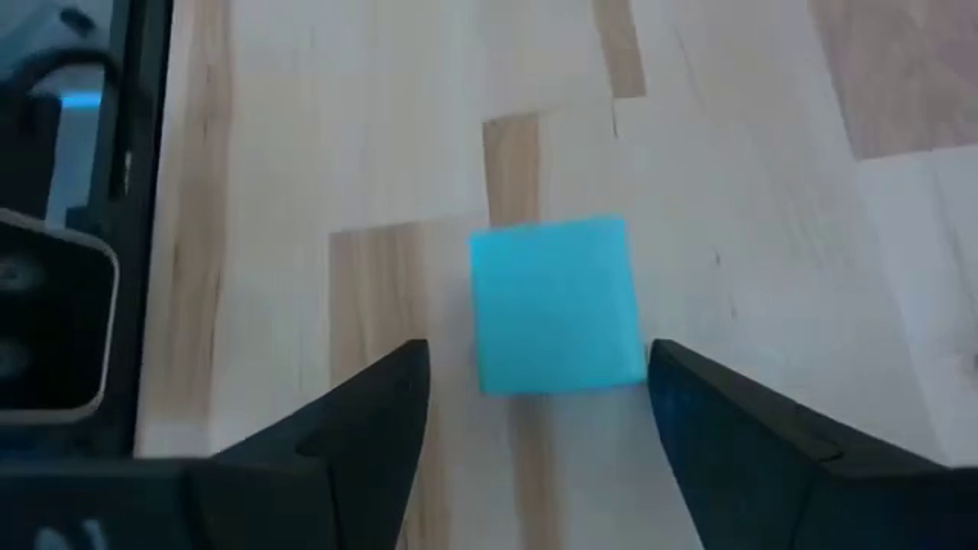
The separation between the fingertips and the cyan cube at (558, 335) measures 2cm.
